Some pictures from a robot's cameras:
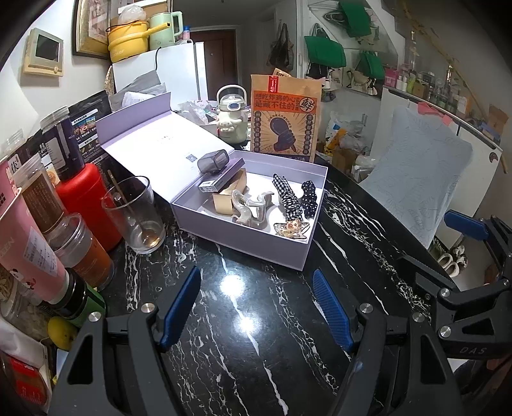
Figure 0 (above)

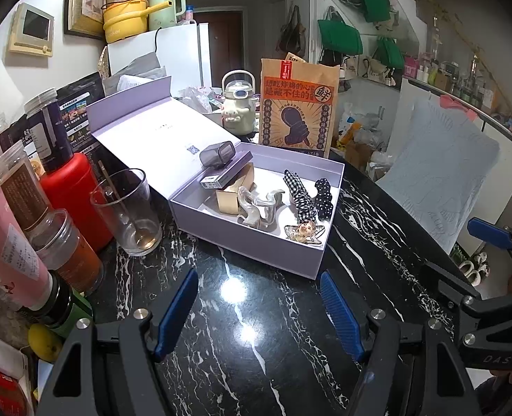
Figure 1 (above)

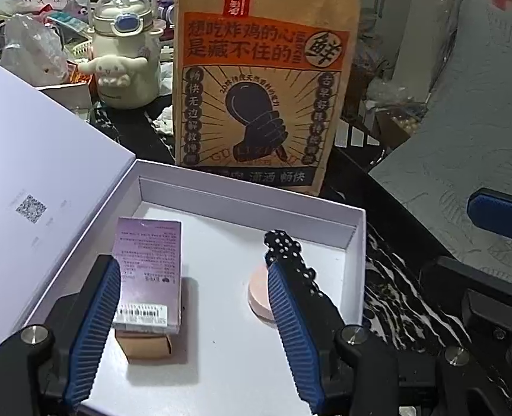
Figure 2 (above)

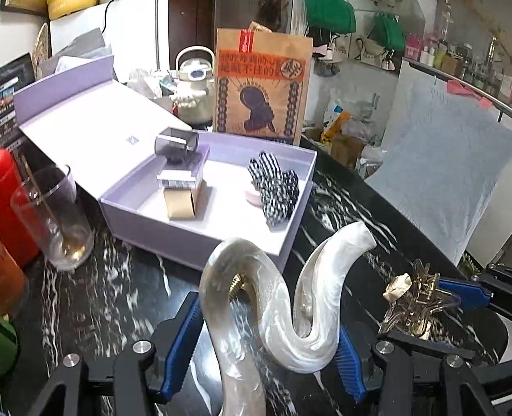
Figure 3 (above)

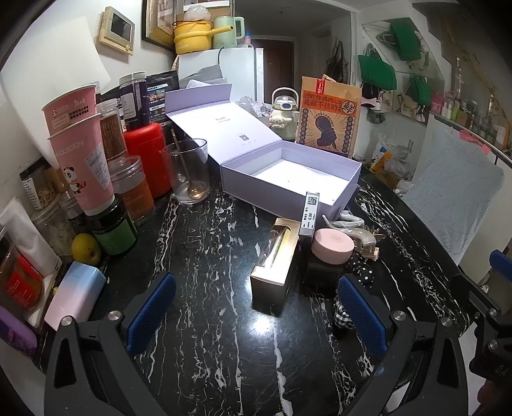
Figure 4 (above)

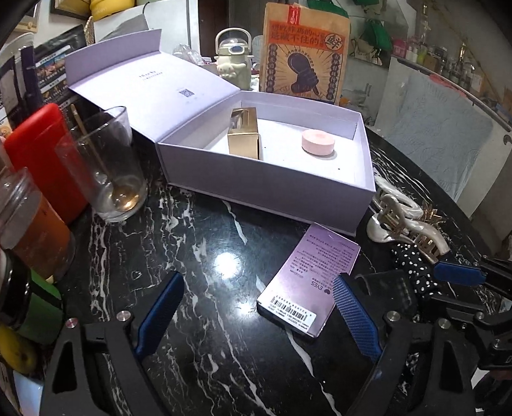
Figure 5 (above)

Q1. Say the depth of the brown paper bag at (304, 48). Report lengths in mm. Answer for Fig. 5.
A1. About 268 mm

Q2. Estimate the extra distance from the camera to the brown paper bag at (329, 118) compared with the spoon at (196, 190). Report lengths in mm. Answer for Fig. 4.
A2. About 67 mm

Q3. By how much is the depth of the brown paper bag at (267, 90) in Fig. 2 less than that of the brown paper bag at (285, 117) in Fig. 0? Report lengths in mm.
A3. 86 mm

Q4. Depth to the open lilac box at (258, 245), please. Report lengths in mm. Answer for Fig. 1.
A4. About 262 mm

